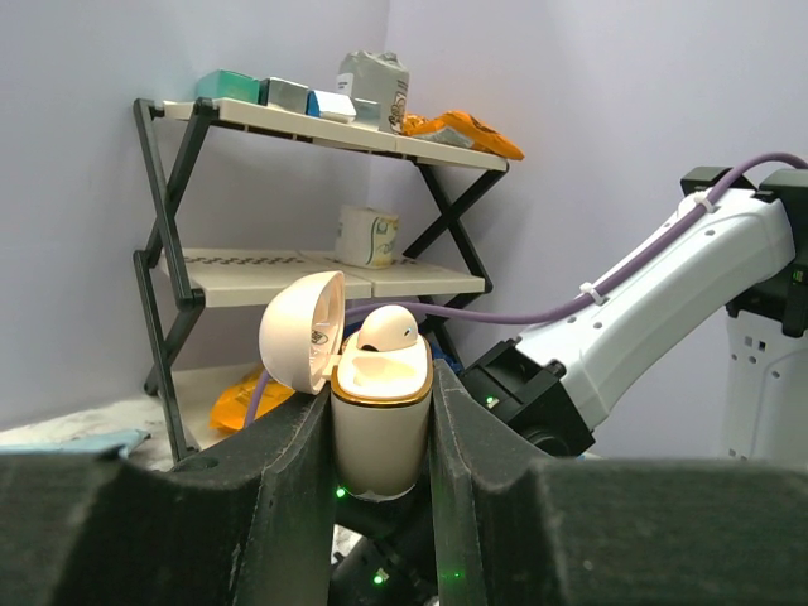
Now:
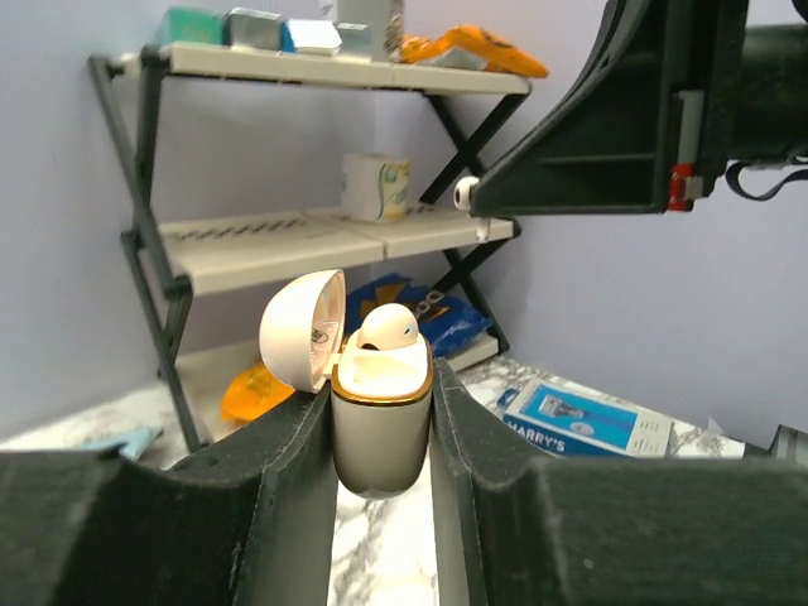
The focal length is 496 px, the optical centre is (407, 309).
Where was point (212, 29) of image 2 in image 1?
[252, 90]
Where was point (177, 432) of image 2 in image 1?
[162, 438]
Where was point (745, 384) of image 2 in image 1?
[679, 438]
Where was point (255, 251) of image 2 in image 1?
[259, 278]
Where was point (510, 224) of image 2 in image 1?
[483, 280]
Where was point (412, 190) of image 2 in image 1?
[398, 243]
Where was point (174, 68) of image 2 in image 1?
[221, 117]
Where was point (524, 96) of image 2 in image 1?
[502, 173]
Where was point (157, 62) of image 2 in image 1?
[209, 110]
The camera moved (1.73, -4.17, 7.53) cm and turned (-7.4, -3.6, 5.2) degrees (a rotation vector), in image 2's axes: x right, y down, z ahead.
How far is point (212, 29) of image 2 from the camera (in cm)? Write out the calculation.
Same point in image 1: (252, 90)
Lens distortion: small
With the camera's turn undone = (252, 90) rotated by (7.4, 3.6, -5.2) degrees = (254, 28)
Shift in x = 254 - 212 = 42 px
Pixels from centre = 254 - 407 = -153 px
Depth = (focal length * move right - pixels from centre * move ahead) / shift = (496 * 1.73 - (-153) * 7.53) / 42 = (858.08 - (-1152.09)) / 42 = 2010.17 / 42 = 47.9 cm
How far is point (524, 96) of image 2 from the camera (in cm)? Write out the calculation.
Same point in image 1: (502, 173)
Lens distortion: small
With the camera's turn undone = (502, 173) rotated by (7.4, 3.6, -5.2) degrees = (523, 89)
Shift in y = 89 - 96 = -7 px, too small to triangulate
Estimated depth ≈ 69.3 cm
